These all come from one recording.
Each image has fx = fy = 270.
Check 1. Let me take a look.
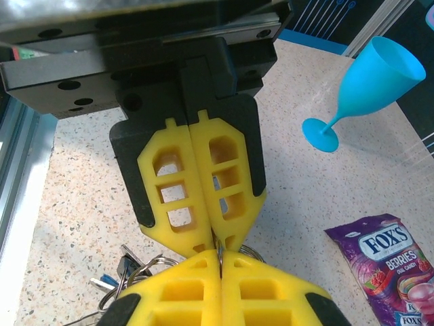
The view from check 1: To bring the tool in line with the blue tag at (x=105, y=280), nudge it left.
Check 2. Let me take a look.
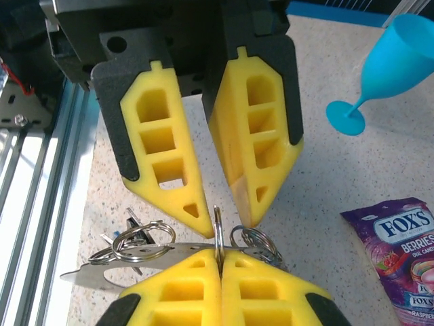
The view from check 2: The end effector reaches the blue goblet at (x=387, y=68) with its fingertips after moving 214 millimetres to the right, 34 millimetres up and 290 millimetres forward.
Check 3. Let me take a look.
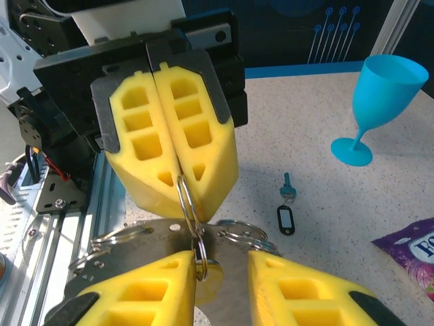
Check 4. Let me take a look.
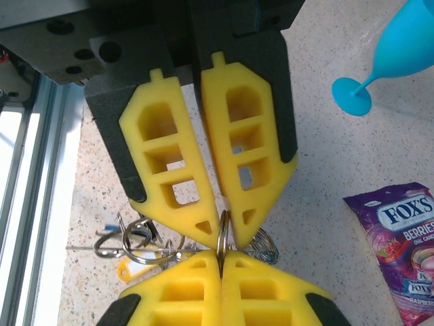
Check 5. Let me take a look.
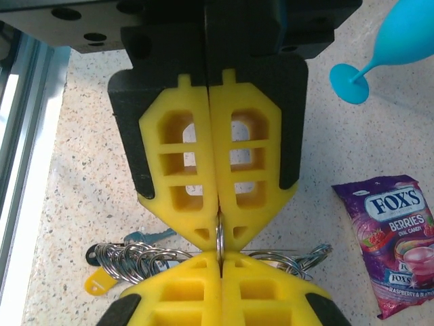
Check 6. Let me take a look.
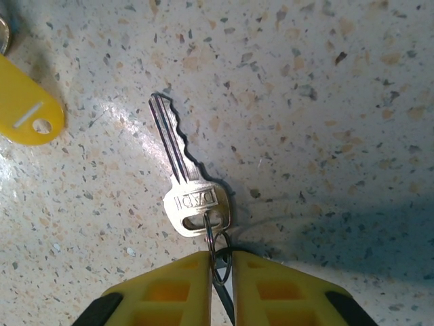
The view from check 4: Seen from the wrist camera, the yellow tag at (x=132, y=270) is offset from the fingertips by 89 millimetres to the left.
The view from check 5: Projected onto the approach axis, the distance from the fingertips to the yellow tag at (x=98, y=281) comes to 105 millimetres.
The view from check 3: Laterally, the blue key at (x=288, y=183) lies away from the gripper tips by 113 millimetres to the right.
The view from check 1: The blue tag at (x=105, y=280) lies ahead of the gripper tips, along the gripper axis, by 103 millimetres.
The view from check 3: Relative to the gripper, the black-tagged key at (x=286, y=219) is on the right.
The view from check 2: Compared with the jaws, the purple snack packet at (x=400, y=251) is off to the right.
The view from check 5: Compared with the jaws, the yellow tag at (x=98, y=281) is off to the left.
